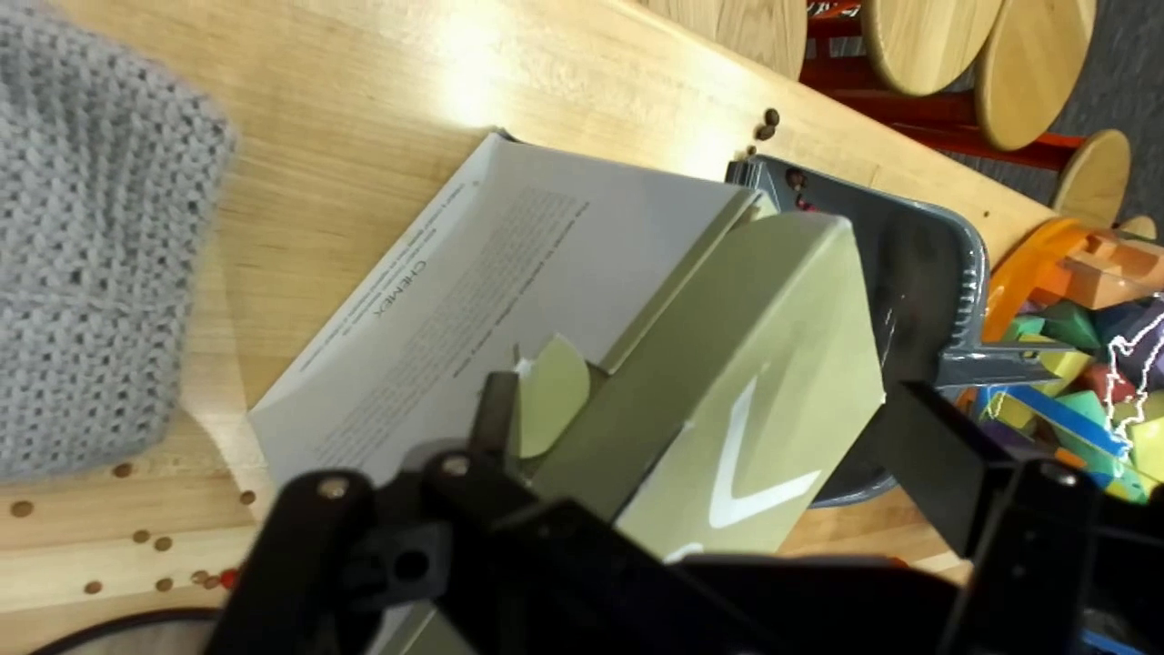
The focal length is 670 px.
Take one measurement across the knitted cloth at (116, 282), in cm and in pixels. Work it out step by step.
Actual span ~ 13.2 cm
Edges: (116, 45), (116, 460)
Span in the image = 460 - 45 = 415 px
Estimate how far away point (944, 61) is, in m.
1.009
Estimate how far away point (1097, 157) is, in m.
1.493
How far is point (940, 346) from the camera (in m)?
0.475
